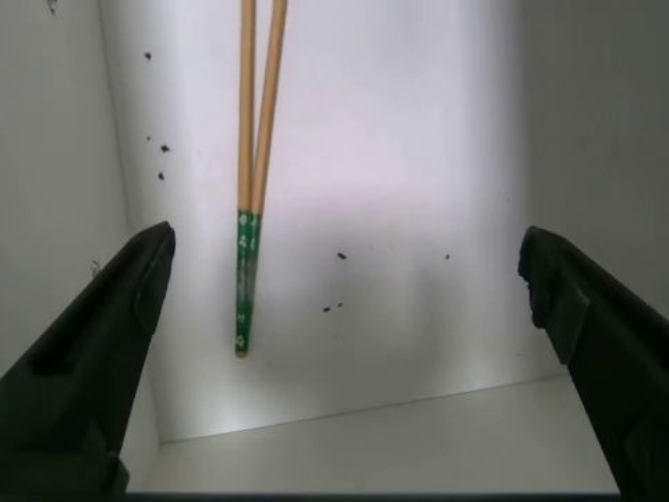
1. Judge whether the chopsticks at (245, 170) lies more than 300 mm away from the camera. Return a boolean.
false
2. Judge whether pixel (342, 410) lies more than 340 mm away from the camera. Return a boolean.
false
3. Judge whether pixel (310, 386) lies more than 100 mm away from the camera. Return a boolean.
true
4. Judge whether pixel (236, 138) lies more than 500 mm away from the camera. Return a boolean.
false
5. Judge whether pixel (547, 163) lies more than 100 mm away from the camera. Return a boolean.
true
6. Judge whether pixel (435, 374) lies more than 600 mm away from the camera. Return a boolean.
false
